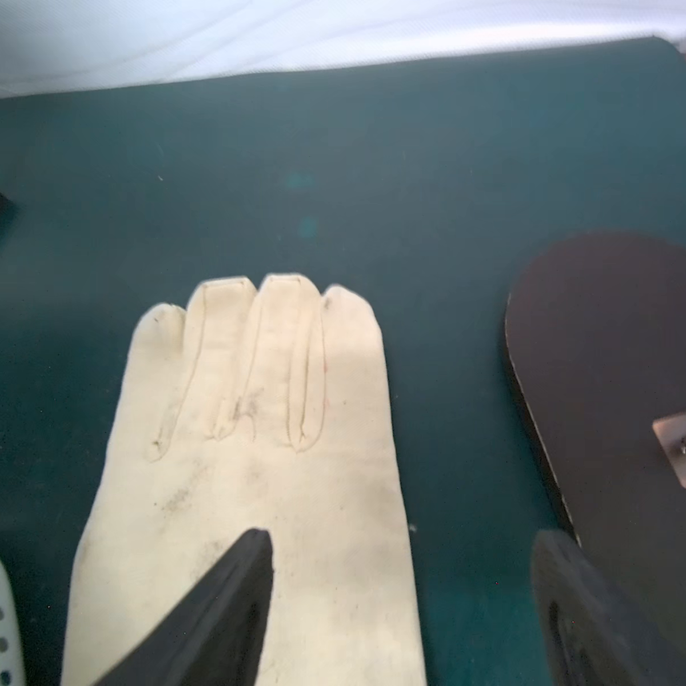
Question: Along the direction of approach, how far does the cream glove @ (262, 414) lie ahead of the tips, in m? A rough figure will do.
Answer: about 0.09 metres

Question: aligned with the cream glove within 0.037 metres? Answer yes or no.
Answer: no

